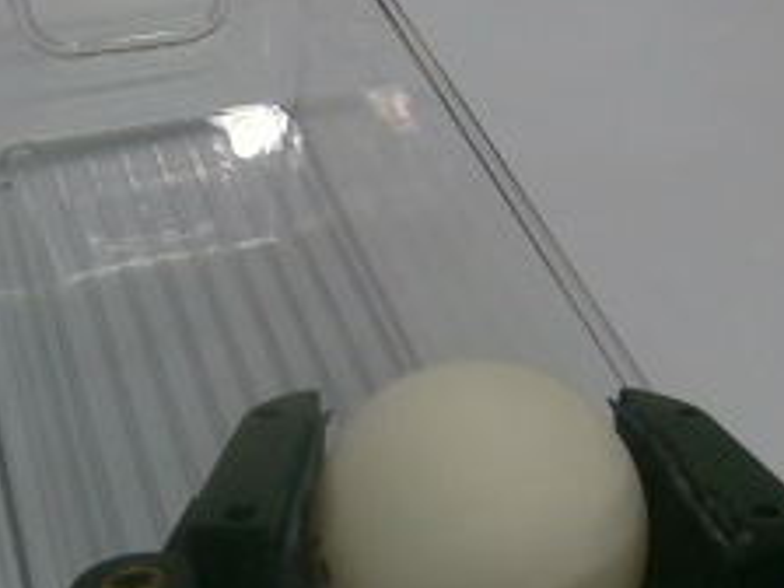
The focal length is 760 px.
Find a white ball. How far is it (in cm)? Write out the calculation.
Position in the image: (481, 516)
Opposite edges: (316, 532), (645, 532)
Apparent size = 645 - 316 = 329 px
True size ~ 3.7 cm
Depth = focal length * true size / apparent size = 760 * 3.7 / 329 = 8.5 cm
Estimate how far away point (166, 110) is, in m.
0.247
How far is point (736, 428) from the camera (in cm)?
21.8
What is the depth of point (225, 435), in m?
0.194
